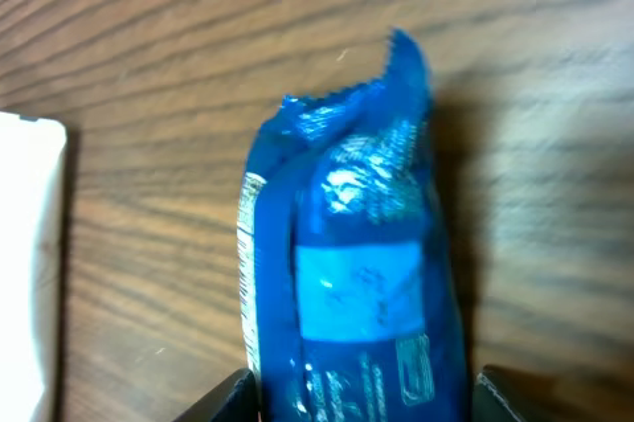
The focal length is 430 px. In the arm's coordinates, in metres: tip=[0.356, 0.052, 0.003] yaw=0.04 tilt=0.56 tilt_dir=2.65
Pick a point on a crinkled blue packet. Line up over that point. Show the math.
Crinkled blue packet: pixel (354, 336)
Where the gripper would land: (361, 393)
Error right in the picture ≈ 0.006 m
Error up in the picture ≈ 0.019 m
Picture right, in the arm's axes = (cos(yaw), sin(yaw)) = (cos(0.04), sin(0.04)) = (0.999, 0.040)
Picture up, in the arm's axes = (-sin(yaw), cos(yaw)) = (-0.040, 0.999)
Move = error right × picture right + error up × picture up = 0.006 × (0.999, 0.040) + 0.019 × (-0.040, 0.999) = (0.005, 0.019) m
New position = tip + move = (0.356, 0.052) + (0.005, 0.019) = (0.361, 0.071) m
Distance to move = √(0.005² + 0.019²) = 0.01965 m
Lined up before the move (within 0.02 m)? 0.01965 < 0.02, so yes
